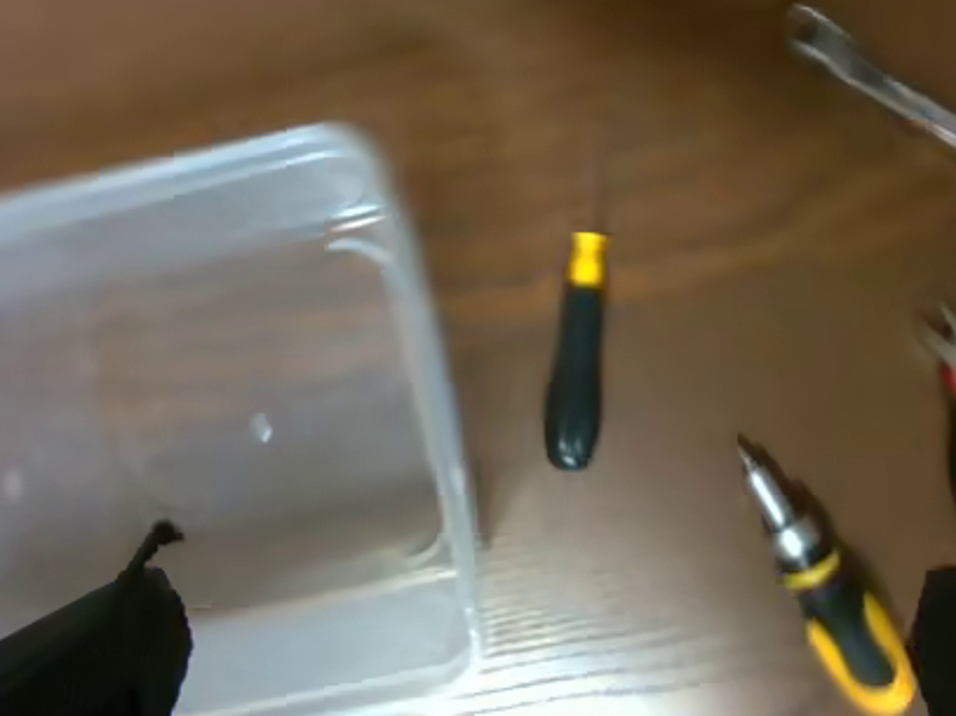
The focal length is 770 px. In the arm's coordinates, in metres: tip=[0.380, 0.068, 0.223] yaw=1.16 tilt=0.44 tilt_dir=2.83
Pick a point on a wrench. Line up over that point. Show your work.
Wrench: pixel (952, 125)
Going straight down, the gripper lands at: (570, 441)
Offset right in the picture ≈ 0.160 m
Offset up in the picture ≈ 0.133 m
Picture right, in the arm's axes = (cos(yaw), sin(yaw)) = (cos(1.16), sin(1.16)) = (0.399, 0.917)
Picture up, in the arm's axes = (-sin(yaw), cos(yaw)) = (-0.917, 0.399)
Move = offset right · picture right + offset up · picture up = 0.160 · (0.399, 0.917) + 0.133 · (-0.917, 0.399) = (-0.058, 0.200) m
Goal = tip + move = (0.380, 0.068) + (-0.058, 0.200) = (0.322, 0.268) m
Length of the move = √((-0.058)² + 0.200²) = 0.208 m
Already lined up (within 0.02 m)? 0.208 ≥ 0.02, so no
